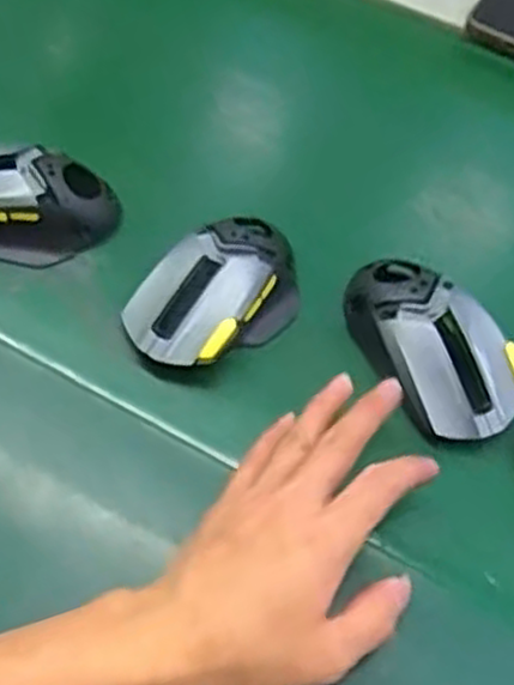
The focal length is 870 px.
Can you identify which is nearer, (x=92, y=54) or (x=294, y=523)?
(x=294, y=523)

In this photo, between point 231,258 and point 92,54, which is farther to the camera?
point 92,54

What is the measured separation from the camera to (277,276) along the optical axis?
495mm

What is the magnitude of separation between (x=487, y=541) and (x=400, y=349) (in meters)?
0.10

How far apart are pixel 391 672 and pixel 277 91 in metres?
0.66

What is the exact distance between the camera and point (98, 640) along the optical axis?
0.35m

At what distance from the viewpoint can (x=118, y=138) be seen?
103.2 cm

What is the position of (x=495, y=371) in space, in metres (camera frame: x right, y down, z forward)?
(0.123, 0.015, 0.474)

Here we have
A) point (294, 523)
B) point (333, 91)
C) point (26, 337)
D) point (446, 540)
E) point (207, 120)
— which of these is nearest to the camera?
point (294, 523)

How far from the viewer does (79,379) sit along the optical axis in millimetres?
476

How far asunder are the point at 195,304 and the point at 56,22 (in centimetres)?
56.7

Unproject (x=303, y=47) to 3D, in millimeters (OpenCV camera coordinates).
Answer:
(44, -284, 834)

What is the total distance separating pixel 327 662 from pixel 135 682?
8.0 centimetres

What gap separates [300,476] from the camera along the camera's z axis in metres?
0.41

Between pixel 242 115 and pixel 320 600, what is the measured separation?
0.69m

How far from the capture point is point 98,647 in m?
0.35

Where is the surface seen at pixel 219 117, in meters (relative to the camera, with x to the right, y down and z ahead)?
(-0.043, -0.255, 0.980)

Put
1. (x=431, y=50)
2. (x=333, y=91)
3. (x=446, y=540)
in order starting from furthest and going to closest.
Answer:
(x=333, y=91) > (x=431, y=50) > (x=446, y=540)

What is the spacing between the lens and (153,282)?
0.48m

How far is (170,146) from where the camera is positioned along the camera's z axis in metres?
1.03

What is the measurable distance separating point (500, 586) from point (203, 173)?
70.7cm

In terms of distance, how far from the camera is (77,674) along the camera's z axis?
0.34 meters

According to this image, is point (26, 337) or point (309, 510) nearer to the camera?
point (309, 510)
